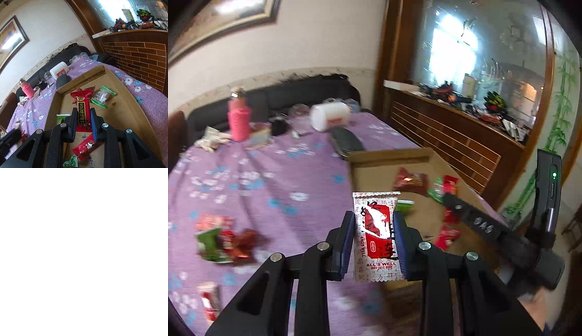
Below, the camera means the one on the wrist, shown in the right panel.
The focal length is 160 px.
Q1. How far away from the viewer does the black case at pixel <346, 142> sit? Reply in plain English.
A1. The range from the camera to the black case at pixel <346, 142> is 36.9 centimeters.

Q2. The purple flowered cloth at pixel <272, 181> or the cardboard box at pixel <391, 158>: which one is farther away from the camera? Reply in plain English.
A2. Between the purple flowered cloth at pixel <272, 181> and the cardboard box at pixel <391, 158>, the object deeper in the scene is the cardboard box.

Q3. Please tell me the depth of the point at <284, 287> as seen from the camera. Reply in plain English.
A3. The point at <284, 287> is at a depth of 5.1 centimeters.

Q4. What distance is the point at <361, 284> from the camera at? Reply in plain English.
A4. The range from the camera to the point at <361, 284> is 15.7 centimeters.

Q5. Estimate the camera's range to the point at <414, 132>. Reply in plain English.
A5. From where the picture was taken, the point at <414, 132> is about 112.3 centimeters away.

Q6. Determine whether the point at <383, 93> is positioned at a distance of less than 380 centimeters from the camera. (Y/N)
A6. Y

